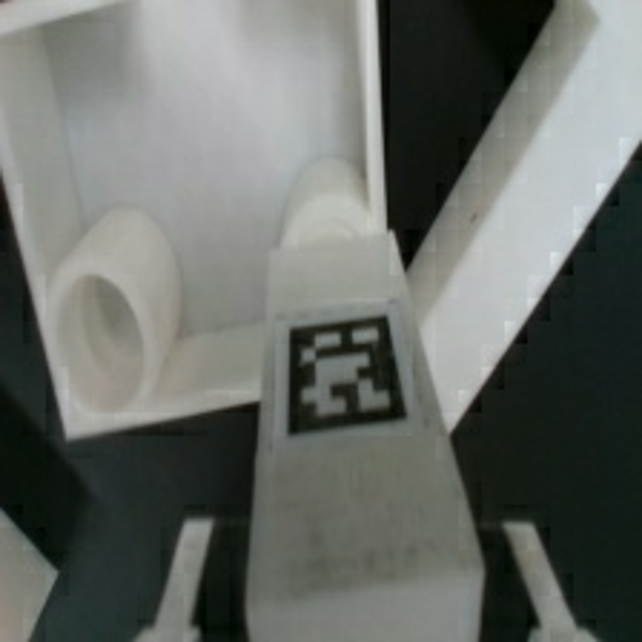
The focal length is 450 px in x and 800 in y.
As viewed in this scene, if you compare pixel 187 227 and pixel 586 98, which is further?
pixel 187 227

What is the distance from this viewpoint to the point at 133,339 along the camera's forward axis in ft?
0.53

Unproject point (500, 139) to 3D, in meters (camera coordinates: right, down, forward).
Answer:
(0.049, -0.028, 0.128)

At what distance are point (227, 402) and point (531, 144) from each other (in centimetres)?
9.4

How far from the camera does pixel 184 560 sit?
8.1 centimetres

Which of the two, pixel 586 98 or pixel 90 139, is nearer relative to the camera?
pixel 586 98

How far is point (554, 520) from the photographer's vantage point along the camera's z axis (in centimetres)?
17.1

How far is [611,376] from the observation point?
0.16m

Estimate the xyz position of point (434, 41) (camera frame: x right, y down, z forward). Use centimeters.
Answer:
(3.2, -4.6, 13.5)

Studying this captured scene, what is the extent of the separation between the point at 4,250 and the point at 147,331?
7.0 cm

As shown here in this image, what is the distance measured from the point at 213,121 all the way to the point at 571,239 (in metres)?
0.11

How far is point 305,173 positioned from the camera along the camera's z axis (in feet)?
0.48

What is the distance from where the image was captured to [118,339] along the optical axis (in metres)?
0.16

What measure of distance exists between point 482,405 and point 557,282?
0.03 m

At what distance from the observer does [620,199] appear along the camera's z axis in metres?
0.14

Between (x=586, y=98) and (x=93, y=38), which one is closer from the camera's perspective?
(x=586, y=98)

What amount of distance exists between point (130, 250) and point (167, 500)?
7.0 cm

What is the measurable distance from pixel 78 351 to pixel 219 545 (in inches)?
3.43

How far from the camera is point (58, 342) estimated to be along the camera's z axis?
137 millimetres

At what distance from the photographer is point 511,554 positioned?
8.2 centimetres

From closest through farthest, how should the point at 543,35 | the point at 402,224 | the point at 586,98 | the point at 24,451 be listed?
the point at 586,98 < the point at 543,35 < the point at 402,224 < the point at 24,451

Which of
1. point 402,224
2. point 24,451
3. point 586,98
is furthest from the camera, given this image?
point 24,451

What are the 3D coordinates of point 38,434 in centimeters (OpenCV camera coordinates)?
(-11.6, 2.7, 18.3)
